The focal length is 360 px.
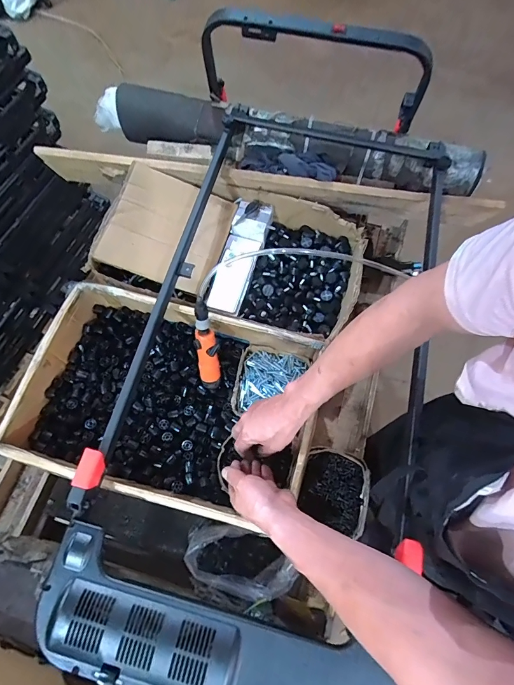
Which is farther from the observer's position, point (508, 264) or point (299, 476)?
point (299, 476)

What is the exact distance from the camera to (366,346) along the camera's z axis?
1.636ft

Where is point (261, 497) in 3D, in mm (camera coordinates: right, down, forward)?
(6, 223, 523)

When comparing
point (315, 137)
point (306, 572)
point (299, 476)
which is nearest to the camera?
point (306, 572)

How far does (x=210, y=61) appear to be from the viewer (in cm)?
84.0

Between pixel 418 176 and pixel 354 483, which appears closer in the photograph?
pixel 354 483

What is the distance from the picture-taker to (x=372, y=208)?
89.4 centimetres

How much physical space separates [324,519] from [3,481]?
690mm

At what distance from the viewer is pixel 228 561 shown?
2.280 feet

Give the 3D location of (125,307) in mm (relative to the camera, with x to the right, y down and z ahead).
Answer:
(-288, -76, 796)

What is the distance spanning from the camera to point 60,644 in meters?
0.472

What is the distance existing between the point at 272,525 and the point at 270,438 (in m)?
0.129

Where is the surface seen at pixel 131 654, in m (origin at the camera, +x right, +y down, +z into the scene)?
(-0.163, 0.406, 0.473)

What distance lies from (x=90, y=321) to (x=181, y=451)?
1.141 ft

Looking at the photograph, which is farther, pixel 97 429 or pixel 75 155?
pixel 75 155

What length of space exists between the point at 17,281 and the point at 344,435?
128.0 cm

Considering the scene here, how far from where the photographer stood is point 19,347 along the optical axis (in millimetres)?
1494

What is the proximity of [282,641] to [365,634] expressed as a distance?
0.531 ft

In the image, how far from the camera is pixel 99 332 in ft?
2.595

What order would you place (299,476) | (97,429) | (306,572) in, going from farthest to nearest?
(97,429)
(299,476)
(306,572)

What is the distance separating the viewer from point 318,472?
790 mm

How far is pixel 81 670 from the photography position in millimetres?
465

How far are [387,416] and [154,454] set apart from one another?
99.6 centimetres
